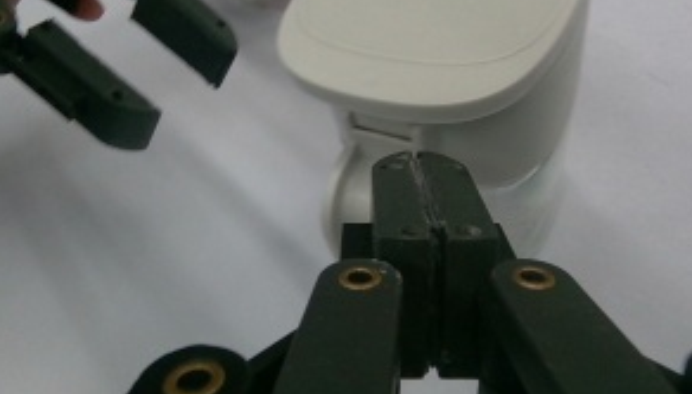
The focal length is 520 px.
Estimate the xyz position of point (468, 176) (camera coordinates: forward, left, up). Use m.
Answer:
(0.103, -0.025, 0.004)

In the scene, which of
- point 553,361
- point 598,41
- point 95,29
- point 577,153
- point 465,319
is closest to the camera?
point 553,361

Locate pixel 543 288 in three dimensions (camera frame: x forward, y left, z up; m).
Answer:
(0.070, -0.027, -0.012)

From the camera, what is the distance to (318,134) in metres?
0.265

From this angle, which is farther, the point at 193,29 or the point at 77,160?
the point at 77,160

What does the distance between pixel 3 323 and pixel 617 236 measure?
27.7 centimetres

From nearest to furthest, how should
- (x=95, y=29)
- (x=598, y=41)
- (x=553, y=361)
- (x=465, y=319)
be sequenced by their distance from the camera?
1. (x=553, y=361)
2. (x=465, y=319)
3. (x=598, y=41)
4. (x=95, y=29)

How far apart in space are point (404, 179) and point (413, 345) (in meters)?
0.034

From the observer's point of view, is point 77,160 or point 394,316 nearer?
point 394,316

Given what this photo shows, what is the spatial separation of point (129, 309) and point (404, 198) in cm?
18.8

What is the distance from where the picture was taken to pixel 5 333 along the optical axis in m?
0.251

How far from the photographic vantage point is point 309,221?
0.781ft

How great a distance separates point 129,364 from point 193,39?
0.137 m

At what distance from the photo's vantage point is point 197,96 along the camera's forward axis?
1.009ft

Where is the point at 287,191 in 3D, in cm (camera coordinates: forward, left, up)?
(25.1, 2.7, 0.3)

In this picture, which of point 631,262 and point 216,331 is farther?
point 216,331

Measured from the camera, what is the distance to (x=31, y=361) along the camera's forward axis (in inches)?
9.37

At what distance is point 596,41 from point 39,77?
242mm

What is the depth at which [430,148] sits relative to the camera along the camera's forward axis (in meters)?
0.124

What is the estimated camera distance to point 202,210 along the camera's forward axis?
0.849 ft

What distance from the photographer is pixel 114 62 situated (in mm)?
346

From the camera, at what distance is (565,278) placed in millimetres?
72

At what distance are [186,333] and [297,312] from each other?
50mm
